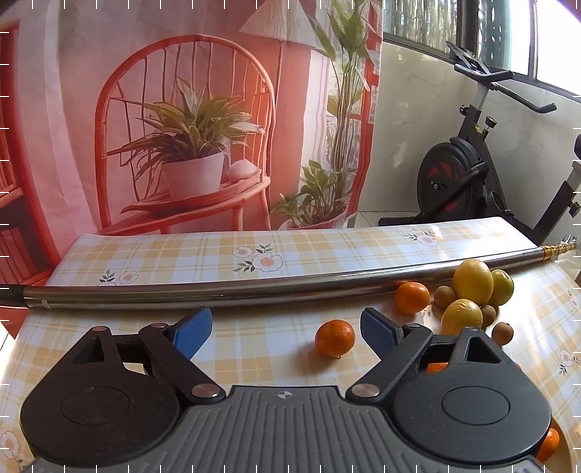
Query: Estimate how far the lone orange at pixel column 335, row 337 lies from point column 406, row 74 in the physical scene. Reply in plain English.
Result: Looks like 142 centimetres.
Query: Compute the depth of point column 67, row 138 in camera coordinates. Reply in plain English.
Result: About 30 centimetres.
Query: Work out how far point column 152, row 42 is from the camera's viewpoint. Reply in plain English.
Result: I'd say 32 centimetres.
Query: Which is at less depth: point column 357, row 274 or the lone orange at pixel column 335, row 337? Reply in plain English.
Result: the lone orange at pixel column 335, row 337
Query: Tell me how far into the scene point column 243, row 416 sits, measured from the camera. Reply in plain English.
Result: 5 centimetres.
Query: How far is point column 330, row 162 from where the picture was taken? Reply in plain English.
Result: 81 centimetres, roughly.
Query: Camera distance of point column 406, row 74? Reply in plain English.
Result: I'd say 108 centimetres.
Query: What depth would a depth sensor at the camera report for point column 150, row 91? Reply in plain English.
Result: It's about 37 centimetres away.
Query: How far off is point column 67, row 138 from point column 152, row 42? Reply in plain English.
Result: About 21 centimetres, straight-line.
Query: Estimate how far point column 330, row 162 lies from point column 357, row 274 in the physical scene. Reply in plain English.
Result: approx 61 centimetres
